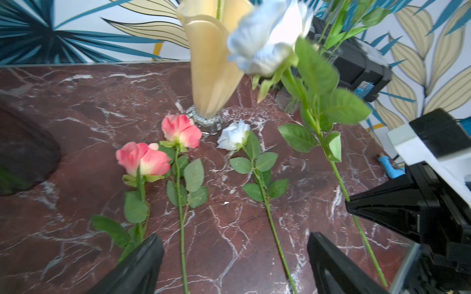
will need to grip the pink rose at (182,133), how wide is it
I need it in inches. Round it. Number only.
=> 2
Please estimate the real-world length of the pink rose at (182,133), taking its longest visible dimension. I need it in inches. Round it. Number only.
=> 3
